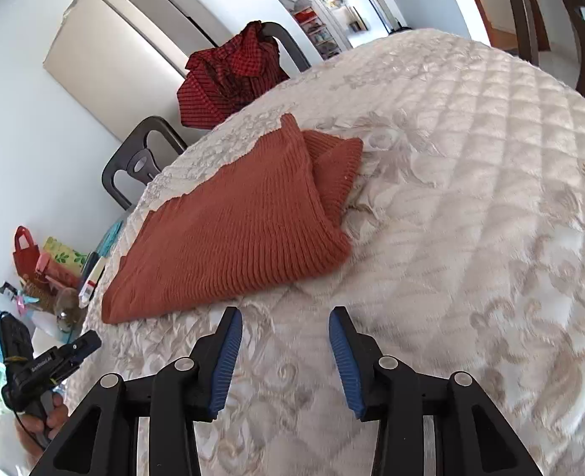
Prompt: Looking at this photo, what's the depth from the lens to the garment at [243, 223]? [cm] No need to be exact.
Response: The distance between the lens and the garment at [243, 223] is 19 centimetres.

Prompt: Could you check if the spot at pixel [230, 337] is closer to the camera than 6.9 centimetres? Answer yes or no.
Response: No

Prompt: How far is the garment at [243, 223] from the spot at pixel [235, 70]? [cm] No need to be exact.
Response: In the real scene, the garment at [243, 223] and the spot at pixel [235, 70] are separated by 72 centimetres, point to point.

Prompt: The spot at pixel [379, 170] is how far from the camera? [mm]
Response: Looking through the camera, the spot at pixel [379, 170] is about 171 millimetres away.

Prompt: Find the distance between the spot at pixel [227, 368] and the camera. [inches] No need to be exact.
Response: The depth of the spot at pixel [227, 368] is 3 inches.

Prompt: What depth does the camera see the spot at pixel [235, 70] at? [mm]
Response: Along the camera's viewing axis, the spot at pixel [235, 70] is 671 millimetres out.

